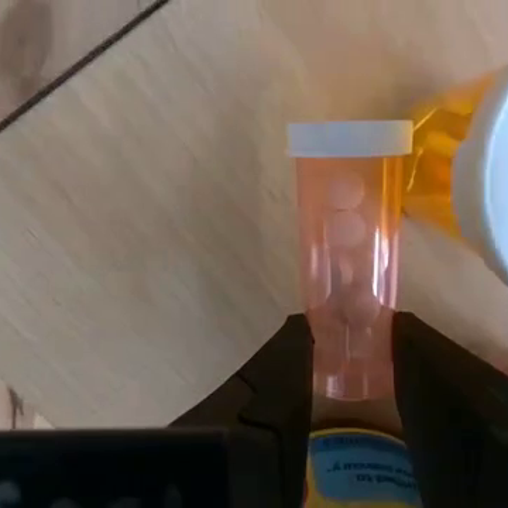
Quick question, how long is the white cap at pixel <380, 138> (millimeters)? 25 mm
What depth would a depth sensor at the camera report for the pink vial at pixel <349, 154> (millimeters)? 93 mm
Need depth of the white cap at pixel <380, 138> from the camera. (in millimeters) 90 mm
